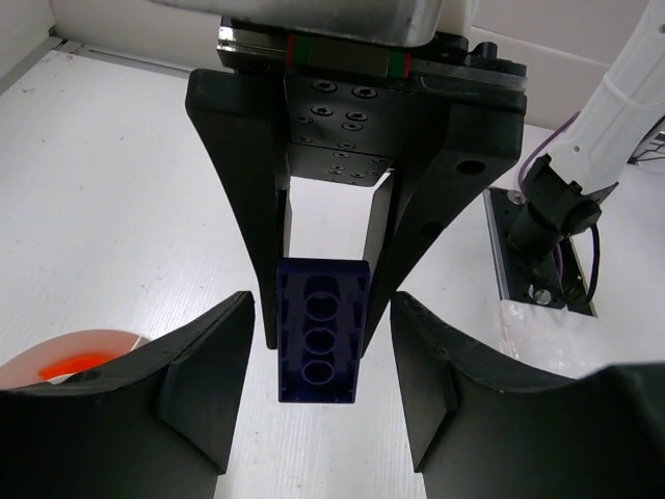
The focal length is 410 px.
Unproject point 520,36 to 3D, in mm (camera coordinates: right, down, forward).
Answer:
(296, -350, 645)

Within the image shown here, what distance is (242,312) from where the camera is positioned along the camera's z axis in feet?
0.444

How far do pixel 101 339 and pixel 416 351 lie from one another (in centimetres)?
28.6

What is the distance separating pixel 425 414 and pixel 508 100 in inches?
3.04

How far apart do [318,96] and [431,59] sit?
0.030 m

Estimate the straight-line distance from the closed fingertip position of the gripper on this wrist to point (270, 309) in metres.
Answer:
0.022

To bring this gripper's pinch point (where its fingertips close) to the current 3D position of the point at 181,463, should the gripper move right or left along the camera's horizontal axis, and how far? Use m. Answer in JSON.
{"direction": "left", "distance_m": 0.026}

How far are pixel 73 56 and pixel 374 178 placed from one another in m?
0.687

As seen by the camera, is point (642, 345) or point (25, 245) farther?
point (642, 345)

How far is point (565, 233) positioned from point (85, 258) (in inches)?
21.28

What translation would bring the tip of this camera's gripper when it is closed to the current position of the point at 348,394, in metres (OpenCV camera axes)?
(0.011, 0.041, 0.016)

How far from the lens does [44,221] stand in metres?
0.449

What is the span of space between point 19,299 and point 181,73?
442 millimetres

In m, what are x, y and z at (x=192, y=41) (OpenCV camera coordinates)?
(-0.241, -0.362, 0.681)

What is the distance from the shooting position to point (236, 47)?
0.323ft

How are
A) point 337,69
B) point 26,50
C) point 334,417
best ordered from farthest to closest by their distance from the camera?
point 26,50
point 334,417
point 337,69

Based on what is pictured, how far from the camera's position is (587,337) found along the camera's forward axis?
49.2 centimetres

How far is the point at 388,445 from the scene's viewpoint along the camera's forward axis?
378mm

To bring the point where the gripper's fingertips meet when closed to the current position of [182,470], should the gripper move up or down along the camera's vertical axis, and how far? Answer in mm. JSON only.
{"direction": "down", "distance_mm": 28}

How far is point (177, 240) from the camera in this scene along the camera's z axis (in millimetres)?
468

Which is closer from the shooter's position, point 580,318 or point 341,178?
point 341,178

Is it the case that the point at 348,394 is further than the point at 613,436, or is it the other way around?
the point at 348,394

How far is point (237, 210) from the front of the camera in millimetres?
129

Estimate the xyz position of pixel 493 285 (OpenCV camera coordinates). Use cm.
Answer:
(20.0, 3.8, 51.6)

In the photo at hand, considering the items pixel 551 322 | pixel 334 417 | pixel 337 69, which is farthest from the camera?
pixel 551 322

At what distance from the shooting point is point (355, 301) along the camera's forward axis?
0.473 ft

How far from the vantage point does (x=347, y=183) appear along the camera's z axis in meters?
0.188
